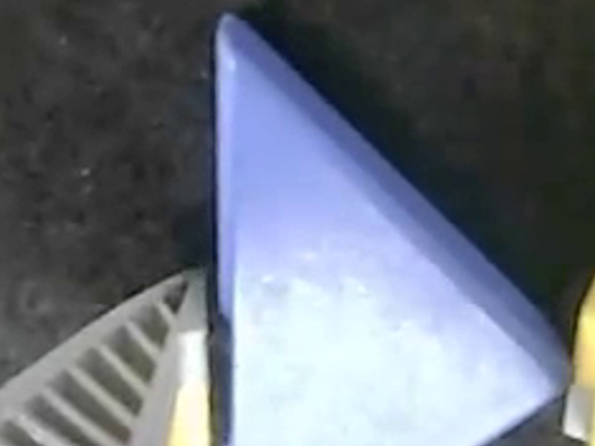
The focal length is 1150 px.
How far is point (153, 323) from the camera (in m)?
0.11
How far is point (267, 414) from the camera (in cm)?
10.9
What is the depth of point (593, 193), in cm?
10.8
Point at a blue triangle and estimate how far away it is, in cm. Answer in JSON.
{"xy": [388, 350], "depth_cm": 10.6}
